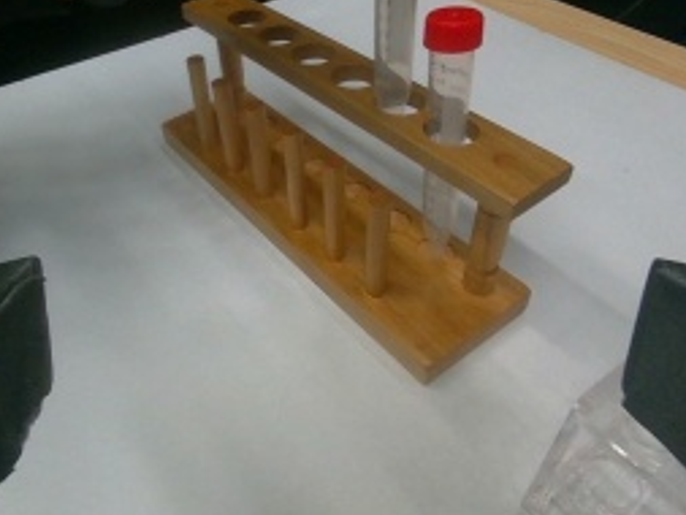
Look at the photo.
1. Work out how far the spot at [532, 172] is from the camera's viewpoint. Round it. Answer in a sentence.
It's roughly 0.23 metres from the lens.
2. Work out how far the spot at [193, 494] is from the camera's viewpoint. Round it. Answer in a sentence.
It's roughly 0.22 metres from the lens.
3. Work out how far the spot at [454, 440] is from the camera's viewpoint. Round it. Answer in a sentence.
It's roughly 0.25 metres from the lens.
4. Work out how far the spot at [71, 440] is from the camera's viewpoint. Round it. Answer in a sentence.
It's roughly 0.24 metres from the lens.
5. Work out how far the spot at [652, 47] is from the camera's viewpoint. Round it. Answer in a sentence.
It's roughly 0.52 metres from the lens.
